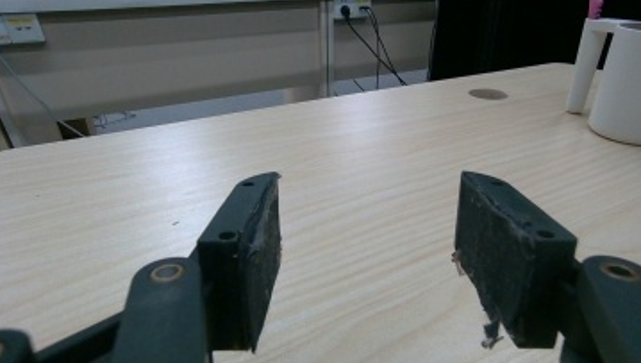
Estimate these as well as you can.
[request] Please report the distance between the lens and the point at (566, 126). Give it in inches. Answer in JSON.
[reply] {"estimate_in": 15.2}
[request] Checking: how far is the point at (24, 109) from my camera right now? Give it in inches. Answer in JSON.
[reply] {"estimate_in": 52.0}
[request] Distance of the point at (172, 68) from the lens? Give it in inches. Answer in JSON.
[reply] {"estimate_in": 57.0}
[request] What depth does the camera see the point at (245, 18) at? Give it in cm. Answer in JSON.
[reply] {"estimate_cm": 147.4}
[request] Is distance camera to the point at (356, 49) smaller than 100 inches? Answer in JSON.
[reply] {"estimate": true}
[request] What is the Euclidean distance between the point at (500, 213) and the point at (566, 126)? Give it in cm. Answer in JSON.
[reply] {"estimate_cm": 38.1}
